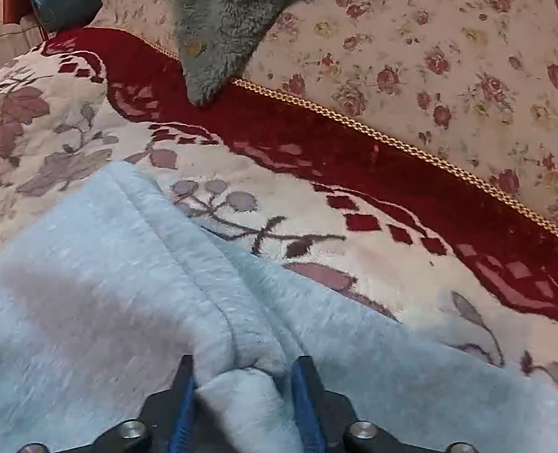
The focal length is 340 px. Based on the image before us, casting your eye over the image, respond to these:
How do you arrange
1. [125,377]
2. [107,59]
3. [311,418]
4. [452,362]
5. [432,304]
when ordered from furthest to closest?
[107,59]
[432,304]
[452,362]
[125,377]
[311,418]

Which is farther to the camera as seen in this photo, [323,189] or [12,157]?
[12,157]

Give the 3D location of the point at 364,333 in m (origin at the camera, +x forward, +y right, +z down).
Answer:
(0.133, 0.036, 0.044)

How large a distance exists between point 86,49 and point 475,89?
59.1cm

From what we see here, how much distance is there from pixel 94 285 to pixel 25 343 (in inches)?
1.95

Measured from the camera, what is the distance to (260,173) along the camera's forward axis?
1.061ft

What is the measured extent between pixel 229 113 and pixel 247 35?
11.0 cm

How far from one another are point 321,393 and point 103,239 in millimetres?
103

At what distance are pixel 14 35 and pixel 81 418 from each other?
1512 mm

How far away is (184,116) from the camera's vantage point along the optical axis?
450mm

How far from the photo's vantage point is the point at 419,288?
221mm

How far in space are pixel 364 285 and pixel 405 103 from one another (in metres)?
0.22

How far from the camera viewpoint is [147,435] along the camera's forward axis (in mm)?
63

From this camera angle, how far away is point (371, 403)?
0.12 metres

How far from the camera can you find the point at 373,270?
230 mm

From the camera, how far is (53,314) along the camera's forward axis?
0.11 m

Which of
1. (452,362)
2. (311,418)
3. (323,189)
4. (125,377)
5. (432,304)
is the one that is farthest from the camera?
(323,189)

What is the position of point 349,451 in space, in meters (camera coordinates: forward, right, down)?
(0.065, 0.018, 0.051)

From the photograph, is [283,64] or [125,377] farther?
[283,64]

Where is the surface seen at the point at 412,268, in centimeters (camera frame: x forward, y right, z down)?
(23.6, 10.0, 2.8)

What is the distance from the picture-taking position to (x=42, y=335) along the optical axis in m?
0.11

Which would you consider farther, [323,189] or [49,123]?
[49,123]

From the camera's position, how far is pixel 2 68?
1.565ft
